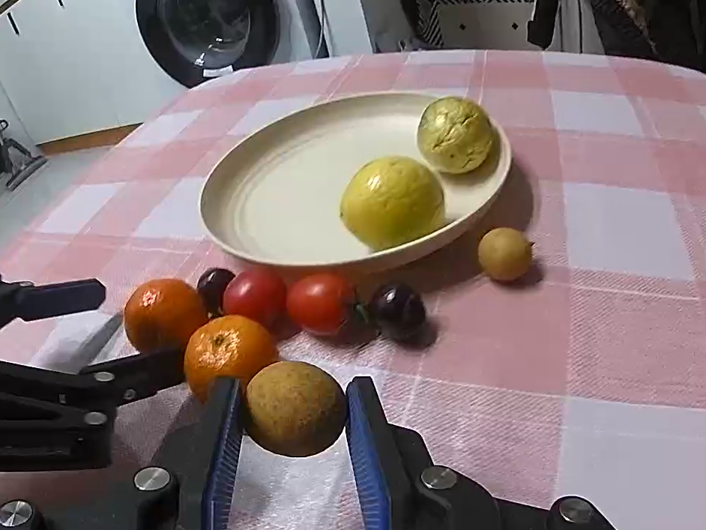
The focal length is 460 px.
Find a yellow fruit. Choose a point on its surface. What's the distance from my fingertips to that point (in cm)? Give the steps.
Where the fingertips would meet: pixel (295, 407), depth ≈ 12.9 cm
Yellow fruit: pixel (293, 402), depth ≈ 11.1 cm
Ahead = object depth - fingertip depth = 11.1 - 12.9 = -1.8 cm
Right of the fingertips ≈ -0.1 cm
Down from the fingertips ≈ -0.6 cm
Straight-line distance = √(ahead² + right² + down²) = √((-1.8)² + (-0.1)² + (-0.6)²) = 1.9 cm
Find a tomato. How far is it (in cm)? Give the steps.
Pixel: (322, 297)
Edges: (291, 287), (349, 316)
Apparent span = √((349 - 291)² + (316 - 287)²) = 65 px
Real span ≈ 2.9 cm
Depth = focal length · real span / apparent span = 460 · 2.9 / 65 = 20.5 cm
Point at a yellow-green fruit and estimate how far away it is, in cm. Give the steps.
Pixel: (393, 203)
Edges: (342, 221), (439, 182)
Apparent span = √((439 - 342)² + (221 - 182)²) = 105 px
Real span ≈ 5.0 cm
Depth = focal length · real span / apparent span = 460 · 5.0 / 105 = 21.9 cm
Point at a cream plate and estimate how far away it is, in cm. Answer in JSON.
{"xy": [272, 196], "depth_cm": 31.0}
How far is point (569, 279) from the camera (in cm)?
19.1
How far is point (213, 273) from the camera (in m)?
0.236
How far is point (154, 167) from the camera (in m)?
0.424
